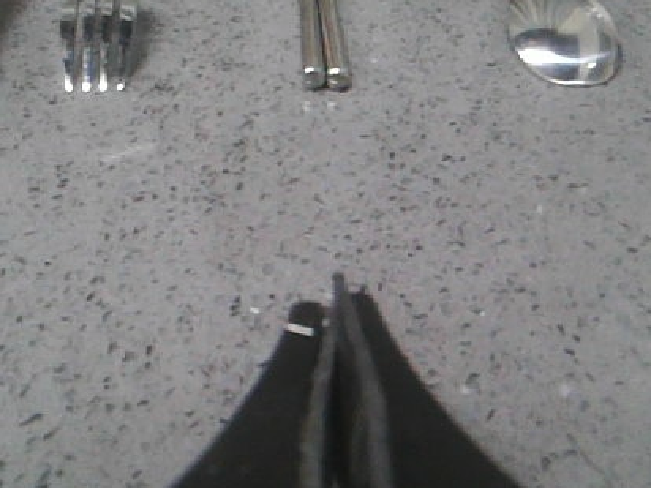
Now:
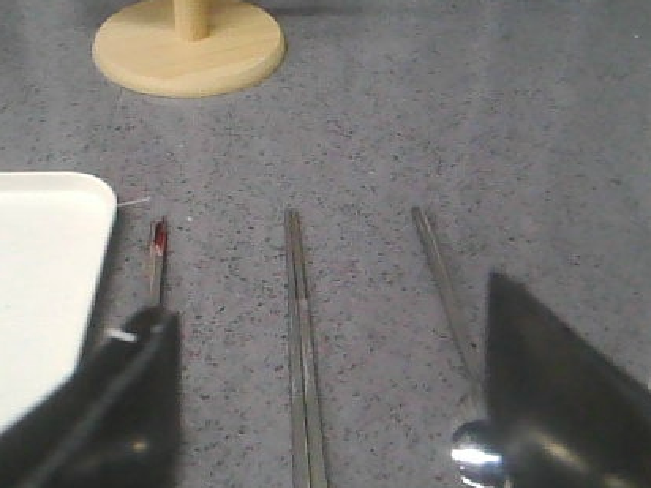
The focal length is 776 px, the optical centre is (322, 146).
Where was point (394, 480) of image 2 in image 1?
[432, 64]
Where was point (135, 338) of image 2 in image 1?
on the gripper
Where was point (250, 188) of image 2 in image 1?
out of view
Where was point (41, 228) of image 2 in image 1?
out of view
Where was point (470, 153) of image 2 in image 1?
out of view
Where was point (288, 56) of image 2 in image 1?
out of view
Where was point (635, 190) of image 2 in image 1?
out of view
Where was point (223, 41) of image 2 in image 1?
out of view
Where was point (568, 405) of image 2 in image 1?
on the gripper
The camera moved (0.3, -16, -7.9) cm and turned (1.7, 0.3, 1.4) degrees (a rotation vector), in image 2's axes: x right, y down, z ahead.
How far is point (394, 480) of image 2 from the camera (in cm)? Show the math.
Same point in image 1: (432, 64)
Lens distortion: small
Without the rotation = (432, 64) rotated by (-1.7, -0.3, -1.4) degrees = (426, 85)
Disparity in y = 85 - 480 = -395 px
Pixels from centre = 85 - 146 = -61 px
Depth = (focal length * move down - pixels from centre * move ahead) / disparity = (776 * (-16) - (-61) * (-7.9)) / (-395) = (-12416 - 481.9) / (-395) = -12897.9 / (-395) = 32.7 cm
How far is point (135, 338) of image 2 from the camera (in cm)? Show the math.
Same point in image 1: it moves with the camera, so can't triangulate
Estimated depth ≈ 10.0 cm
